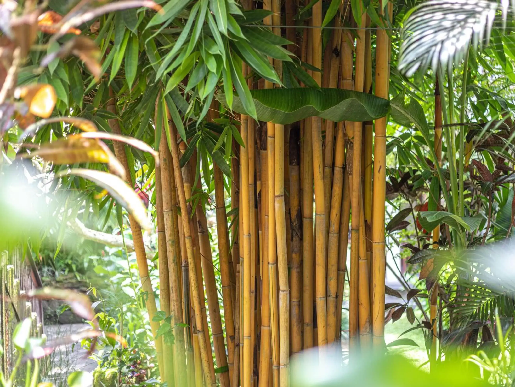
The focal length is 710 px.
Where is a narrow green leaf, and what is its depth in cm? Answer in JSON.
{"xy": [178, 42], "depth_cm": 272.4}
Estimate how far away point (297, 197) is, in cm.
361.6
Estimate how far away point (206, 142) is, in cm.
370.7
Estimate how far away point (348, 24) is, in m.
3.499
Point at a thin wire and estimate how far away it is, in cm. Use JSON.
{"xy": [321, 28], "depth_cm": 312.5}
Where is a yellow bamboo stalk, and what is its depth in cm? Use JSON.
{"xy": [355, 187], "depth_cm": 346.8}
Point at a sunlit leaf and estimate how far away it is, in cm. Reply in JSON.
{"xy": [117, 193], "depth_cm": 193.7}
